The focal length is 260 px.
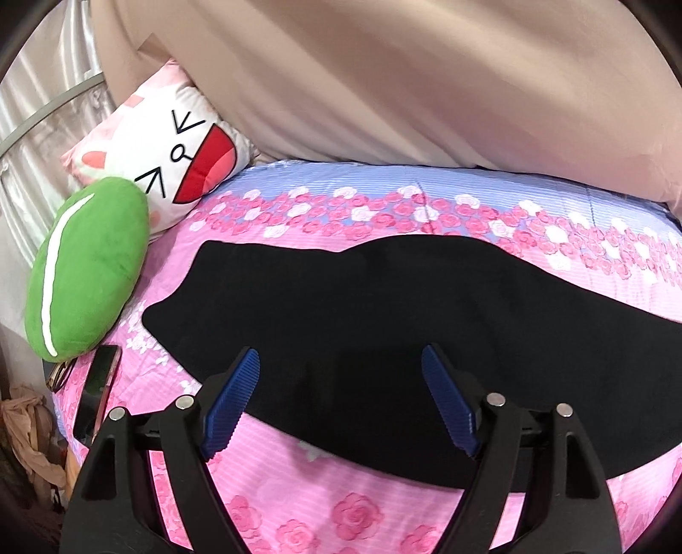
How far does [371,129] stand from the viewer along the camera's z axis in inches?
14.64

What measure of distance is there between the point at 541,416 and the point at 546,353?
0.459 feet

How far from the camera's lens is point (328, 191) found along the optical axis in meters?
0.417

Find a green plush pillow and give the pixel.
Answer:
[85, 272]

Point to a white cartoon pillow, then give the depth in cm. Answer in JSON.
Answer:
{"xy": [171, 157], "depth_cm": 39.5}

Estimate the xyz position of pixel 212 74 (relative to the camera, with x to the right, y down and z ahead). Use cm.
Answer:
(-24.9, -39.7, 35.2)

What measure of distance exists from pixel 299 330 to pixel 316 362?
3.5 centimetres

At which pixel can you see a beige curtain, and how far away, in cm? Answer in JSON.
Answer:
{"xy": [404, 84], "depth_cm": 26.9}

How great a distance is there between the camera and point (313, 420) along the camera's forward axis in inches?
6.86

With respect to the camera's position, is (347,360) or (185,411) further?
(347,360)

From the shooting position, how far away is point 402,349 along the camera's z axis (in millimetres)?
195

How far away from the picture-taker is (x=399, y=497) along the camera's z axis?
5.02 inches

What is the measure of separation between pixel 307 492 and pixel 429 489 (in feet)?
0.284

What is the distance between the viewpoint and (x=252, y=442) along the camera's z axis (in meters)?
0.172

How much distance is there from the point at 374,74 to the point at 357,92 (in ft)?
0.166

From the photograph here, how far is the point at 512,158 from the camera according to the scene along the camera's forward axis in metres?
0.306

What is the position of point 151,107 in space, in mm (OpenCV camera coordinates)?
(-376, -339, 336)

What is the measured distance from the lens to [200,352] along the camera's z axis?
0.756 ft

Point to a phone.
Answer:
(96,393)

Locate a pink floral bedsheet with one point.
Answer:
(299, 507)

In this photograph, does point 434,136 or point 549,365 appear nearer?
point 549,365

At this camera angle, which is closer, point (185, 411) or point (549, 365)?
point (185, 411)
